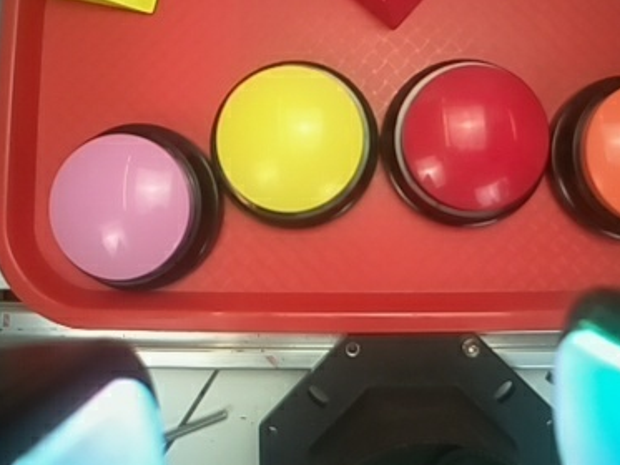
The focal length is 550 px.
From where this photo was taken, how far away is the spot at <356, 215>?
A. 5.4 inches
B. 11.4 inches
B. 11.4 inches
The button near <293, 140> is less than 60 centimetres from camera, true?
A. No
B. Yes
B. Yes
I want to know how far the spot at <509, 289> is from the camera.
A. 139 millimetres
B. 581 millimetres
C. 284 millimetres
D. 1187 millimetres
C. 284 millimetres
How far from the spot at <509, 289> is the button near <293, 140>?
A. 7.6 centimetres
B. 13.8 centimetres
B. 13.8 centimetres
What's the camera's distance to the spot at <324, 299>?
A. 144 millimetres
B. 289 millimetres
B. 289 millimetres
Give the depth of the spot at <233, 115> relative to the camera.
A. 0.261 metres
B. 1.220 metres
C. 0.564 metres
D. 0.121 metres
A. 0.261 metres
